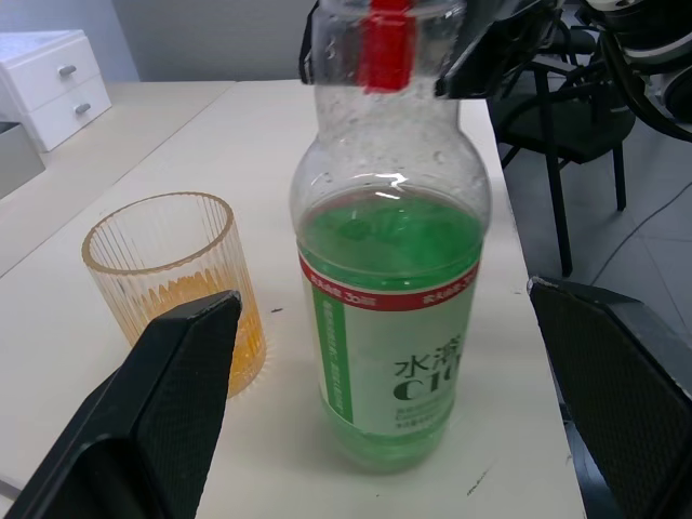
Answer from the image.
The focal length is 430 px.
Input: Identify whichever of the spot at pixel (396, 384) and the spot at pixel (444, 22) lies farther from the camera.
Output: The spot at pixel (396, 384).
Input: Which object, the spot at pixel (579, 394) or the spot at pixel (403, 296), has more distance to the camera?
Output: The spot at pixel (403, 296).
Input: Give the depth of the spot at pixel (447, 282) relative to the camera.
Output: 0.133 metres.
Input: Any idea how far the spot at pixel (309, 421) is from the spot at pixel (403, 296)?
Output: 0.119 metres.
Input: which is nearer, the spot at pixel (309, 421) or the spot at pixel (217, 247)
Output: The spot at pixel (217, 247).
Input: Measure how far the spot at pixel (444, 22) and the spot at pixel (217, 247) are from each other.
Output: 0.130 metres.
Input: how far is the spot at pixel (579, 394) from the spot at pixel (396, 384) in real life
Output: 0.082 metres.
